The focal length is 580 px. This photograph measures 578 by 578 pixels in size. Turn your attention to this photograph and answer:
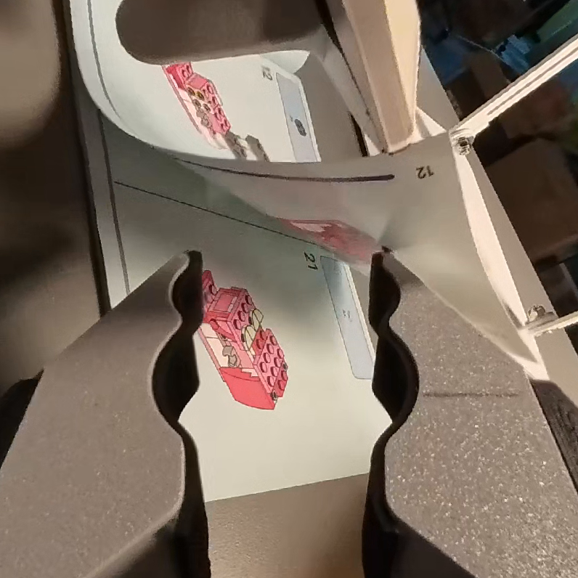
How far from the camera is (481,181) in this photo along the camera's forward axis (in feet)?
1.58

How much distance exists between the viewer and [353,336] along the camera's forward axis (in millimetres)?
238

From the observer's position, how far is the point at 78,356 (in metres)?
0.10

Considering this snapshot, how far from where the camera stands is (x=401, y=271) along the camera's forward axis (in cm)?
12.3

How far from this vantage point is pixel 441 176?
0.11 m

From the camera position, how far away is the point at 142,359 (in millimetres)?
98

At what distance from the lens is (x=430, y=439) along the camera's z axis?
8.2cm

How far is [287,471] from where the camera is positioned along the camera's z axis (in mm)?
177
